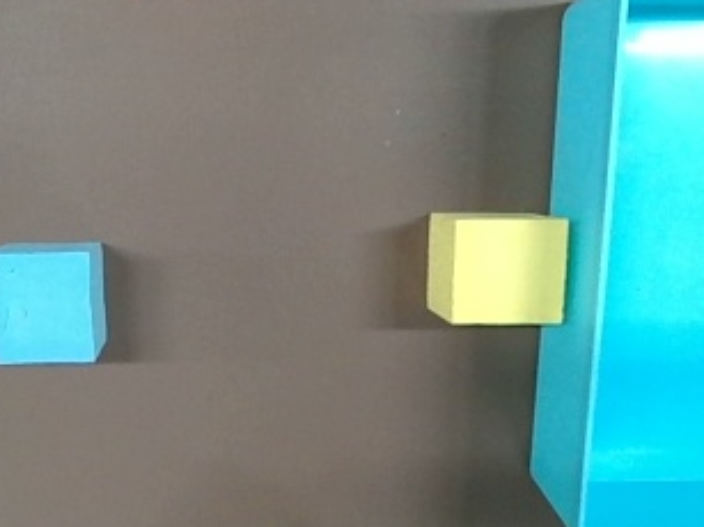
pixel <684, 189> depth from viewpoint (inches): 23.1
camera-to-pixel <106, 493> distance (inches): 21.7
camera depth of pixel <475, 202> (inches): 22.4
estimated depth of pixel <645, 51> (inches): 22.6
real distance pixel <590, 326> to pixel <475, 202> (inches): 4.6
